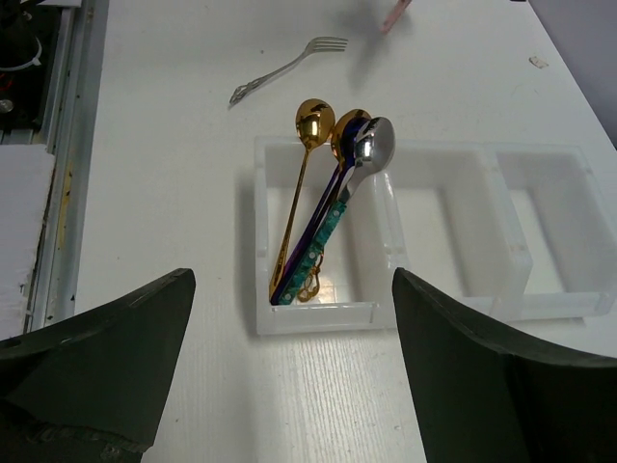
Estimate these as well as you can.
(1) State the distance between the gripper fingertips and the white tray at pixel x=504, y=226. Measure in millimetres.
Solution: 287 millimetres
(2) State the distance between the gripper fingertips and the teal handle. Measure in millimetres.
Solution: 212 millimetres
